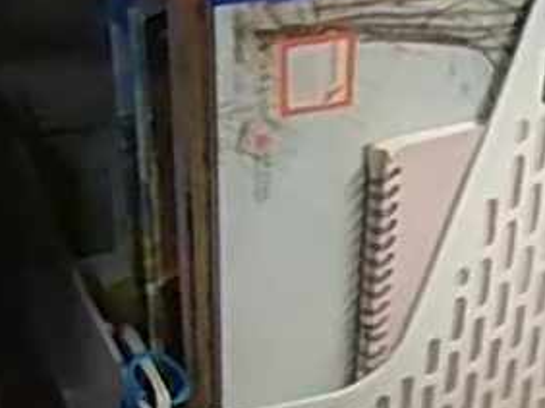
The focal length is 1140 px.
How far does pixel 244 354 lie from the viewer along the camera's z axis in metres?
0.495

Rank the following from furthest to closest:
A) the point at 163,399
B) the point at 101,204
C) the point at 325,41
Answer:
the point at 101,204, the point at 163,399, the point at 325,41

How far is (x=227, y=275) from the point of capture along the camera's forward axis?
1.572 feet

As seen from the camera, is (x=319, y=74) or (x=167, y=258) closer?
(x=319, y=74)

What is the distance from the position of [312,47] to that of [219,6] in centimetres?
4.2

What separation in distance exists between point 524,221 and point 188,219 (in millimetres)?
152

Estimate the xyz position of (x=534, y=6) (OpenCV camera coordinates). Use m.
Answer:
(0.106, -0.080, 0.464)

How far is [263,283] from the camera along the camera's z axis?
0.485 metres

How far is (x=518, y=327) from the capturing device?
53.9 centimetres

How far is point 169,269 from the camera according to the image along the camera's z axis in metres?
0.504

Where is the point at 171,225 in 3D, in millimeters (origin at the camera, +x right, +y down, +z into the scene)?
(-43, 9, 495)

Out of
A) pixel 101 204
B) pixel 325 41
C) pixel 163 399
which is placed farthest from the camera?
pixel 101 204

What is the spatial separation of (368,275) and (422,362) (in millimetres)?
61

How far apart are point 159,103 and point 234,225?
58mm

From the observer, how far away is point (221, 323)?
491 millimetres

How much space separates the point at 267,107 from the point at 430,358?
0.510ft

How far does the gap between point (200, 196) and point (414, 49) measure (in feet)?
0.343

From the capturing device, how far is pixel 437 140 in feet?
1.562

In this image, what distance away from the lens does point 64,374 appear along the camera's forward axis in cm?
64.9

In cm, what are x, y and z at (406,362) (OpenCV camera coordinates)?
(6.2, 7.3, 51.8)

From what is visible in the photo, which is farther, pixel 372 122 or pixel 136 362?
pixel 136 362

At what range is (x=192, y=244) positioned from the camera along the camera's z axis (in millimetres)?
484

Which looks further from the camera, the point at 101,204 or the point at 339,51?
the point at 101,204
